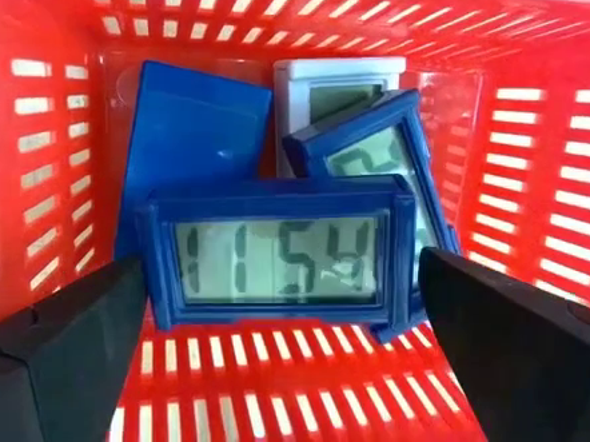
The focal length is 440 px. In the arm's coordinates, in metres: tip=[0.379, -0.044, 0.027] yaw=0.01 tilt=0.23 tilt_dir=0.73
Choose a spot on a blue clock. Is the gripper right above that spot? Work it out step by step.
Blue clock: at (275, 258)
Where the gripper would land: (294, 272)
Offset right in the picture ≈ -0.006 m
Offset up in the picture ≈ 0.006 m
Picture right, in the arm's axes = (cos(yaw), sin(yaw)) = (cos(0.01), sin(0.01)) = (1.000, 0.010)
Picture up, in the arm's axes = (-sin(yaw), cos(yaw)) = (-0.010, 1.000)
Move = offset right · picture right + offset up · picture up = -0.006 · (1.000, 0.010) + 0.006 · (-0.010, 1.000) = (-0.006, 0.006) m
Target = tip + move = (0.379, -0.044) + (-0.006, 0.006) = (0.373, -0.038) m
Length of the move = √((-0.006)² + 0.006²) = 0.008 m
Lined up (within 0.02 m)? 0.008 < 0.02, so yes
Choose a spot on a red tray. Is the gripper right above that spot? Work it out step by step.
Red tray: at (30, 162)
Where the gripper would land: (294, 272)
Offset right in the picture ≈ -0.057 m
Offset up in the picture ≈ 0.030 m
Picture right, in the arm's axes = (cos(yaw), sin(yaw)) = (cos(0.01), sin(0.01)) = (1.000, 0.010)
Picture up, in the arm's axes = (-sin(yaw), cos(yaw)) = (-0.010, 1.000)
Move = offset right · picture right + offset up · picture up = -0.057 · (1.000, 0.010) + 0.030 · (-0.010, 1.000) = (-0.057, 0.029) m
Target = tip + move = (0.379, -0.044) + (-0.057, 0.029) = (0.322, -0.015) m
Length of the move = √((-0.057)² + 0.029²) = 0.064 m
Lined up (within 0.02 m)? 0.064 ≥ 0.02, so no
